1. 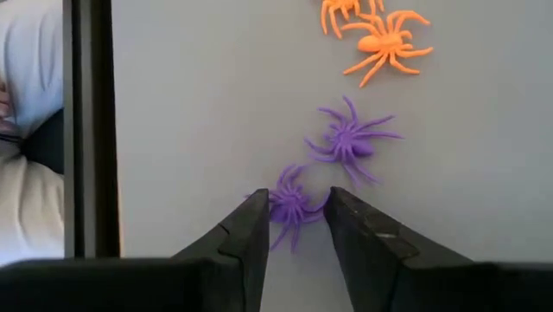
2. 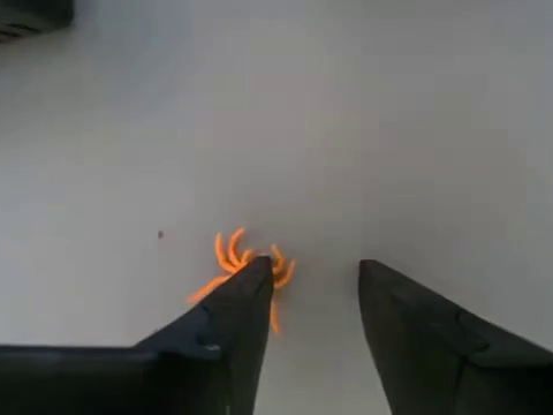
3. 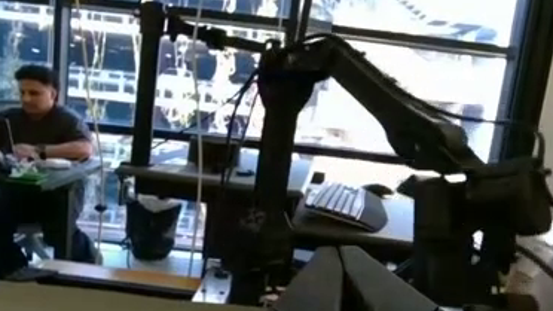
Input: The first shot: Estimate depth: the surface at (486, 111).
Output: I'd estimate 3.6 in.
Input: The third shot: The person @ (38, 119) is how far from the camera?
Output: 95.4 in from the camera.
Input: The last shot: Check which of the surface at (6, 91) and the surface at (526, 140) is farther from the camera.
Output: I think the surface at (6, 91).
